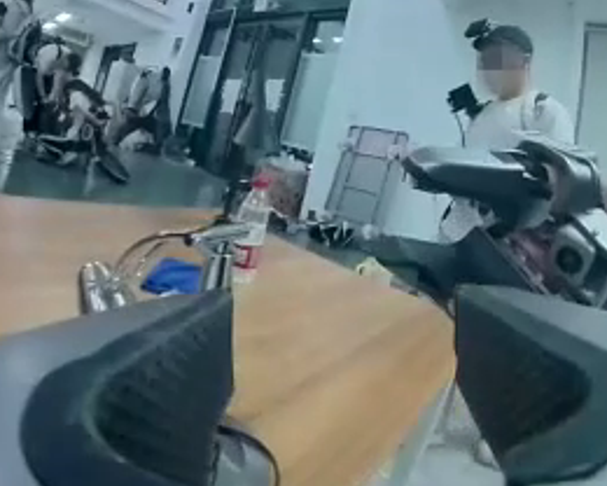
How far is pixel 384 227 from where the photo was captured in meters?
3.151

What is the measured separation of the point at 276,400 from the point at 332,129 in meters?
3.246

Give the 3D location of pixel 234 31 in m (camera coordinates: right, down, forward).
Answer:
(-1.090, -2.988, 4.469)

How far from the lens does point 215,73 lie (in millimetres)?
4683

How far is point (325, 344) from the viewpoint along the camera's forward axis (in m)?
0.628

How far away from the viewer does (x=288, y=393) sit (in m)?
0.487

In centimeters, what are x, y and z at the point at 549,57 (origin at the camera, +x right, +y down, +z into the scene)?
(196.0, -135.0, 210.2)

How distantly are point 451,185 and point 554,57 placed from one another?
9.780 ft

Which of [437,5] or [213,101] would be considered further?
[213,101]

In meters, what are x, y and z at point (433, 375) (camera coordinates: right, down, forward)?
(0.208, 0.230, 0.588)

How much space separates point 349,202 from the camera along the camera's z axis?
3.300 m

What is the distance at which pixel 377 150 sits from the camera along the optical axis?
3122 mm

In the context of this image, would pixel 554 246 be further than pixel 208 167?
No

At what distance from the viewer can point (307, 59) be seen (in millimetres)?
3912

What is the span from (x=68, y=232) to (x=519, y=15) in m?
3.262

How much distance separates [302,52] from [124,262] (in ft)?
13.116

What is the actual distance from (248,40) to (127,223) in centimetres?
439.3

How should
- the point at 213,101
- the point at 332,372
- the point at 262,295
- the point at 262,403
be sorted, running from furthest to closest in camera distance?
the point at 213,101 → the point at 262,295 → the point at 332,372 → the point at 262,403

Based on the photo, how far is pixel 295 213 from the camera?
3.635 meters

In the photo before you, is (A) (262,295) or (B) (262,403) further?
(A) (262,295)

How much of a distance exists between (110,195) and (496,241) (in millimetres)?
3077

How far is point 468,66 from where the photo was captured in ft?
8.281

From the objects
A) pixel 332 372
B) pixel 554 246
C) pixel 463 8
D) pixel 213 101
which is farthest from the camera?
pixel 213 101
